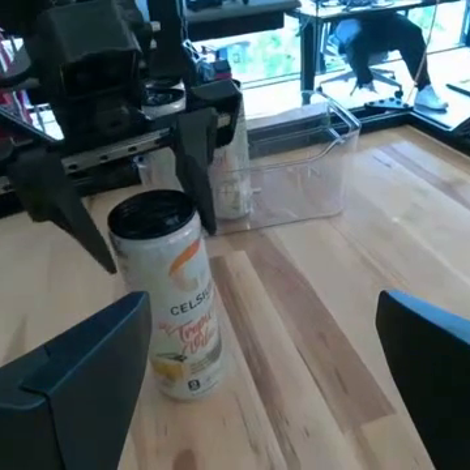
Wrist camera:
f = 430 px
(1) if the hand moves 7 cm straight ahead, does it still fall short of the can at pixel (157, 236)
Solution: yes
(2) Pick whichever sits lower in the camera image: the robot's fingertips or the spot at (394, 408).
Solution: the spot at (394, 408)
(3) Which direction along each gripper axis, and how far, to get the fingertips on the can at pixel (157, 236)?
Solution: left by 5.2 cm / down by 2.9 cm / forward by 12.8 cm
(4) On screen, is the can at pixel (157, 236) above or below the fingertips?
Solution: above
